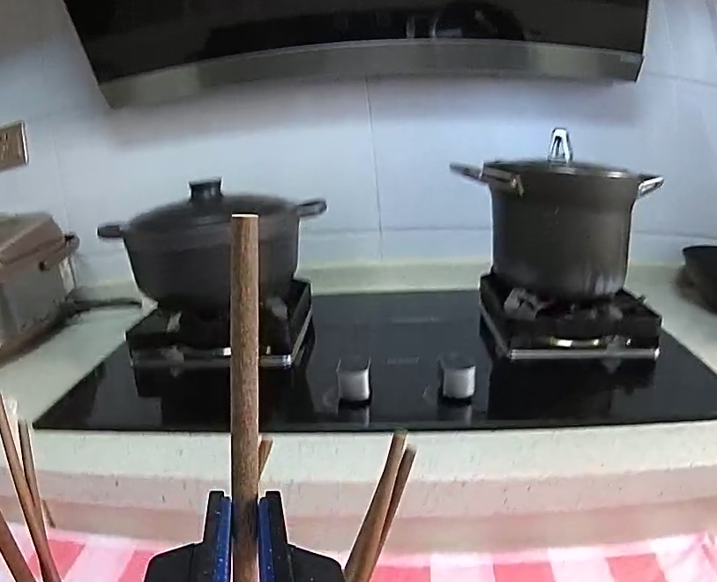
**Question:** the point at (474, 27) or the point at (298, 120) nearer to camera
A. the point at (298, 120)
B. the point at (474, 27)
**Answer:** B

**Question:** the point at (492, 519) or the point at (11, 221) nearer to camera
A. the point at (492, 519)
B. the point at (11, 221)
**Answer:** A

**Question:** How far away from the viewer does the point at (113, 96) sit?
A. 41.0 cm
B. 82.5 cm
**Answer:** B

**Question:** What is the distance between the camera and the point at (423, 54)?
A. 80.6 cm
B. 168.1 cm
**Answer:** A

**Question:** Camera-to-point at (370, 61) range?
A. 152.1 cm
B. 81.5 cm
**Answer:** B

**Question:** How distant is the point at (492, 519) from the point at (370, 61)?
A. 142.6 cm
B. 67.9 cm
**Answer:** B

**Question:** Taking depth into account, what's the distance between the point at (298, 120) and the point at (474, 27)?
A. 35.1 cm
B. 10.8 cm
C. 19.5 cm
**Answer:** A

